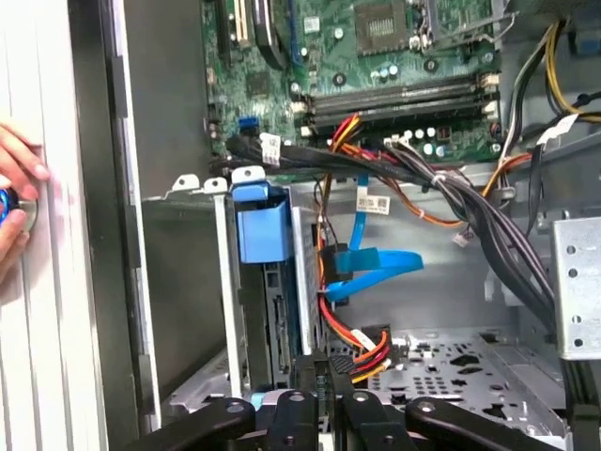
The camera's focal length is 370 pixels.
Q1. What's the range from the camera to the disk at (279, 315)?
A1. 7.6 inches

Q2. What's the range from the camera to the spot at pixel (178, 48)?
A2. 11.3 inches

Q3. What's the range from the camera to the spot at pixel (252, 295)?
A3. 7.7 inches

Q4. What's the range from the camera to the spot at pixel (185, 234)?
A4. 11.0 inches

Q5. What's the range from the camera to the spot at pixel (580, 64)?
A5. 11.5 inches

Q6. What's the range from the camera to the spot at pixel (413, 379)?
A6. 10.0 inches

